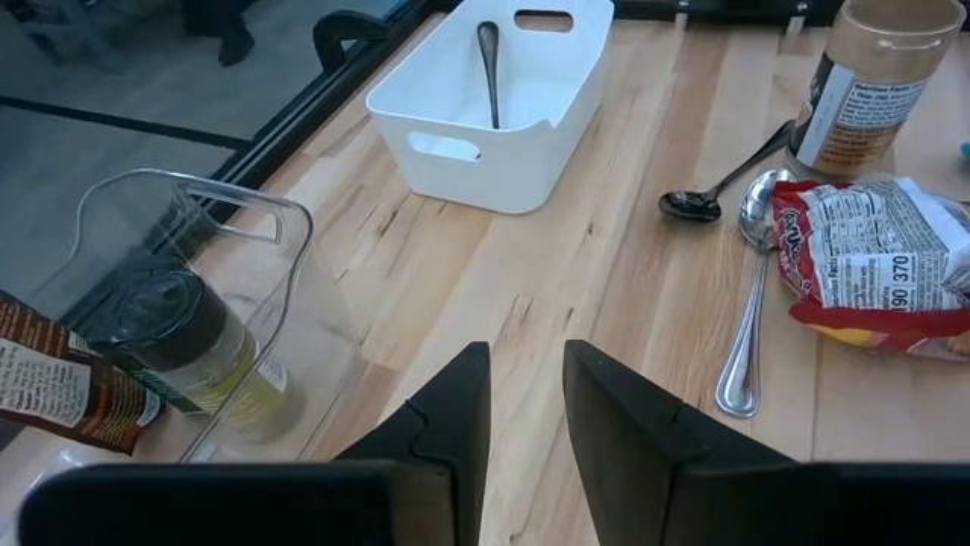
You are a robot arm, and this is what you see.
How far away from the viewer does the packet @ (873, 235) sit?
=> 0.260 m
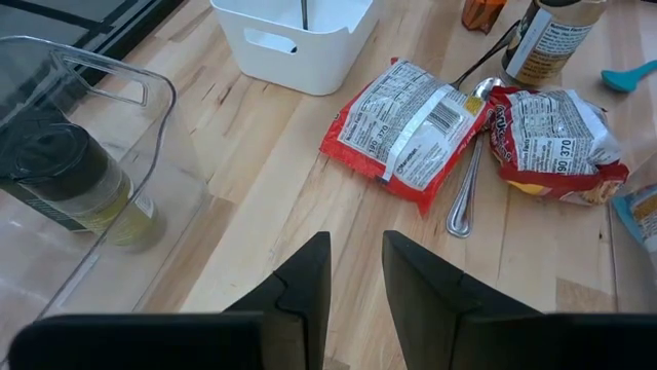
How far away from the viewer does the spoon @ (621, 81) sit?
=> 0.353 m
